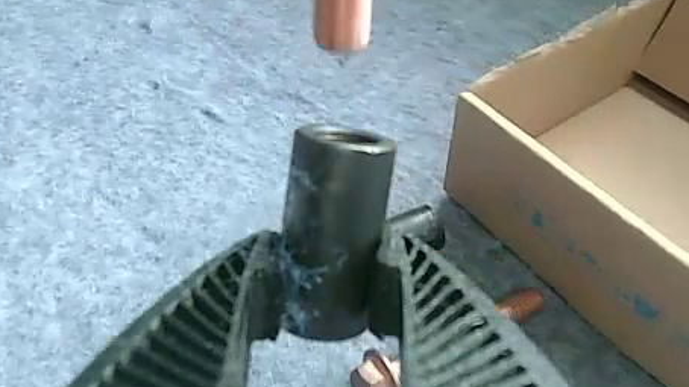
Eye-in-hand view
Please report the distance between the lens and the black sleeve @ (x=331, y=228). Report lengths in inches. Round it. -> 4 inches
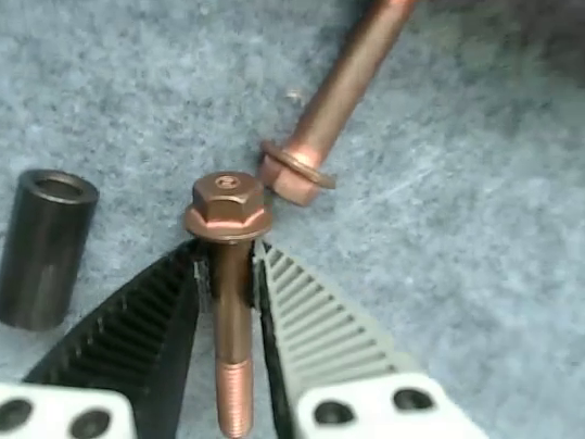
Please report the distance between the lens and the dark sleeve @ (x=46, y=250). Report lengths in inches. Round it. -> 4 inches
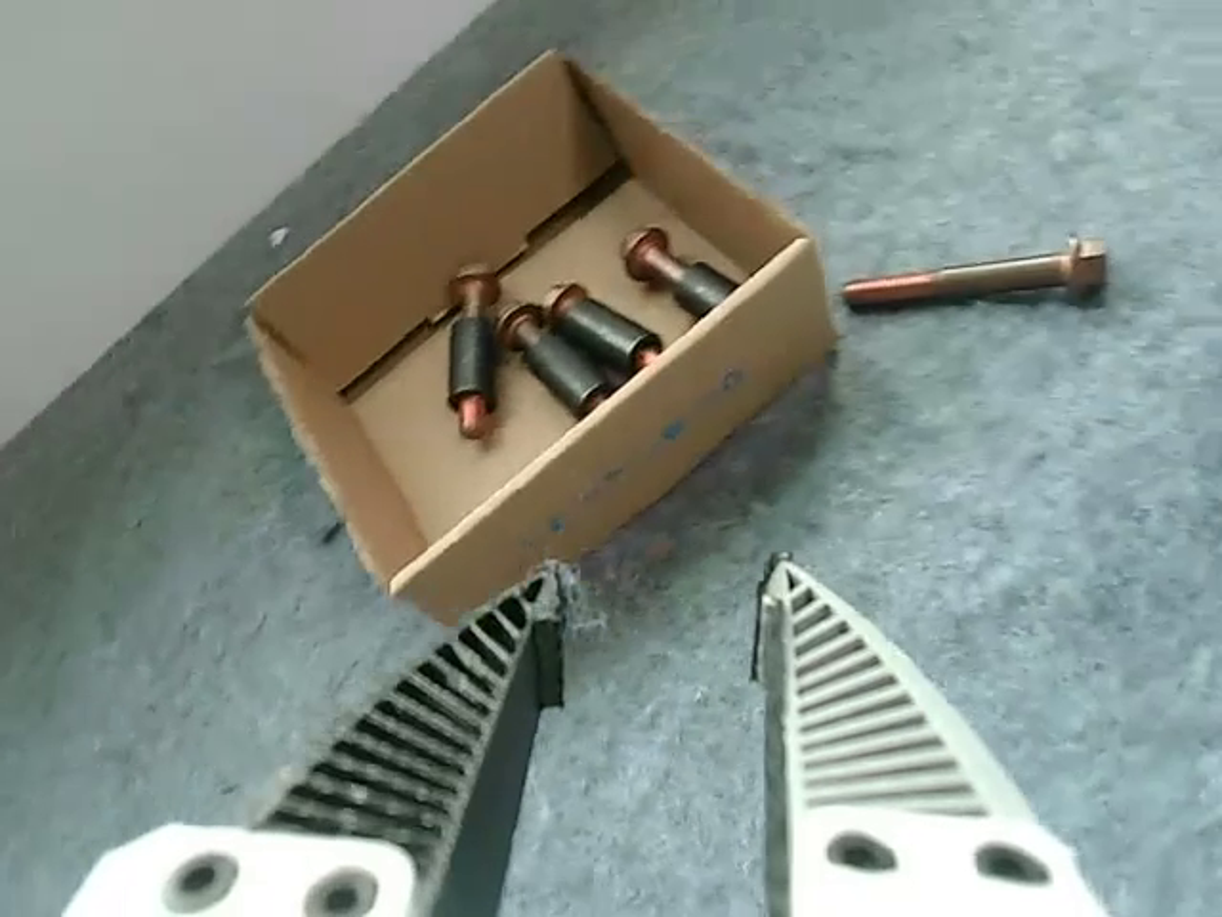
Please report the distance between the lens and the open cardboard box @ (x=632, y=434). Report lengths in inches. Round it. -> 10 inches
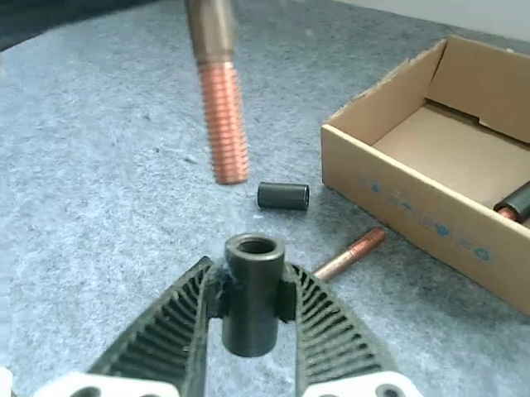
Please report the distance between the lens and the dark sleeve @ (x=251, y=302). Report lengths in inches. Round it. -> 4 inches
